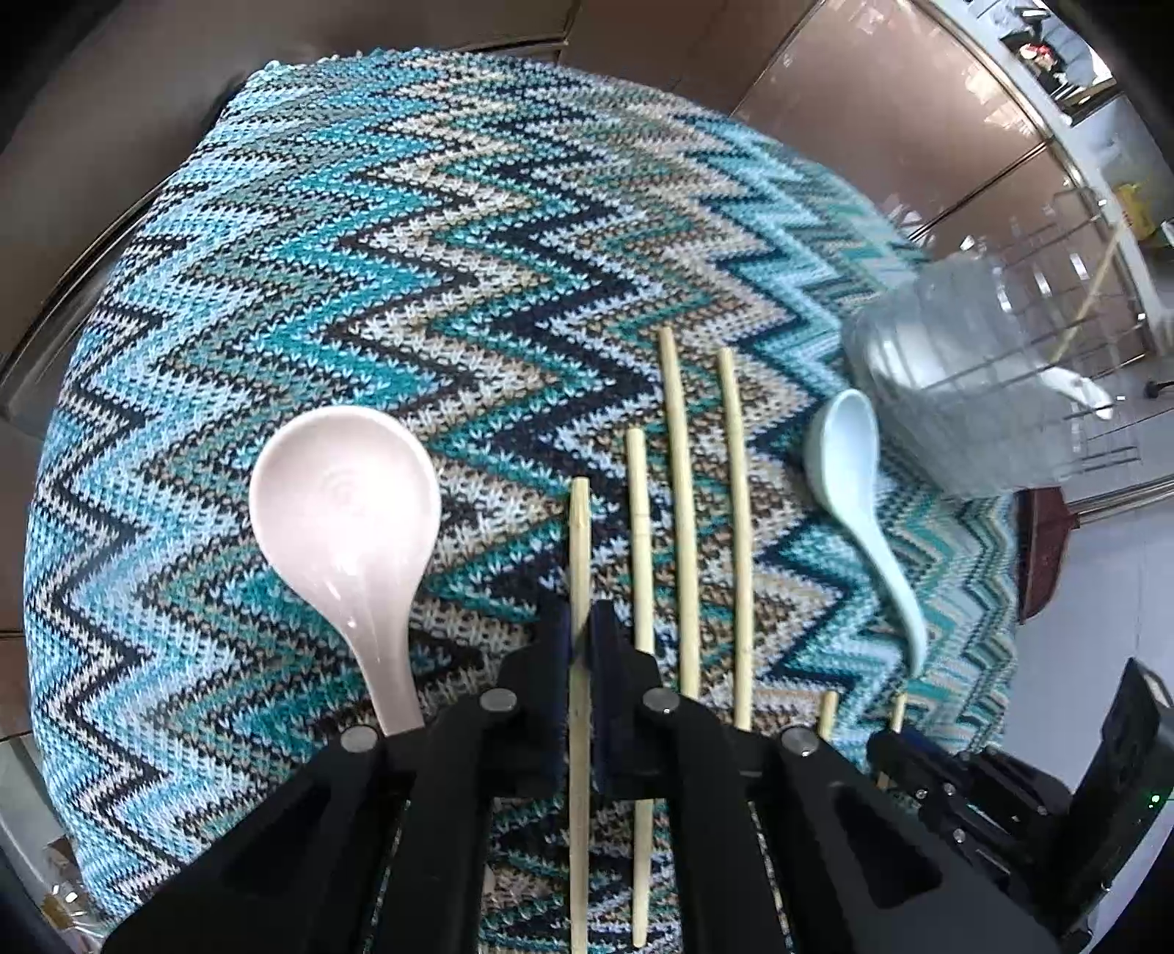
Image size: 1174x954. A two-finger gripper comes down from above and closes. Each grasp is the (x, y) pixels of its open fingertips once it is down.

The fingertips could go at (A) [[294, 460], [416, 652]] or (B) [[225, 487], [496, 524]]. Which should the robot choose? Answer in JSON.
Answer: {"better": "B", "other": "slips"}

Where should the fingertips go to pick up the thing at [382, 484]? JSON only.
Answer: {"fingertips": [[245, 555], [470, 485]]}

